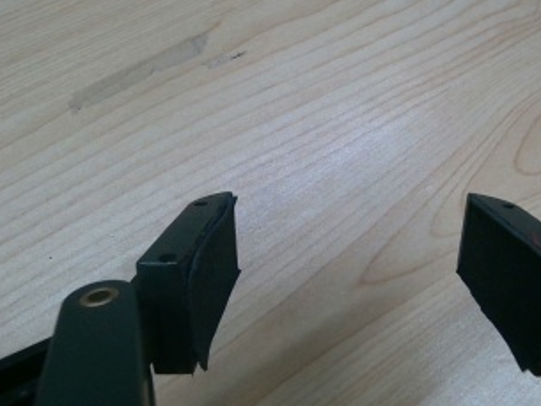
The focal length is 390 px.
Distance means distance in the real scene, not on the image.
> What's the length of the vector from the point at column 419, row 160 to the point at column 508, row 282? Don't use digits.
seven centimetres
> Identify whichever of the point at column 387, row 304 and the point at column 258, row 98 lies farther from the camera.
the point at column 258, row 98
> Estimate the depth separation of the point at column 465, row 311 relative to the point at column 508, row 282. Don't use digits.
four centimetres
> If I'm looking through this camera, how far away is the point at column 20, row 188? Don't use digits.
fifteen centimetres
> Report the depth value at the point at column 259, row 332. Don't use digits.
twelve centimetres
